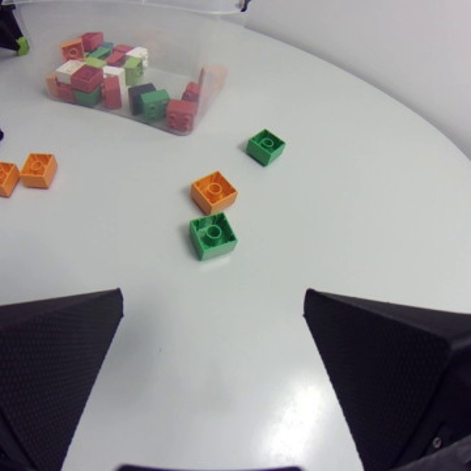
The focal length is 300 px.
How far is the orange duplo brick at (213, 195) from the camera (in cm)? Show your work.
Real size ≈ 3.8 cm
Edge pixels: (202, 177), (223, 209)
Size in pixels = √((223 - 202)² + (209 - 177)²) = 38 px
Depth = focal length × real size / size in pixels = 300 × 3.8 / 38 = 30.0 cm
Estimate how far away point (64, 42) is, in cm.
25.7
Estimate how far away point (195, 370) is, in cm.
20.9
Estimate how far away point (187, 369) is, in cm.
20.9
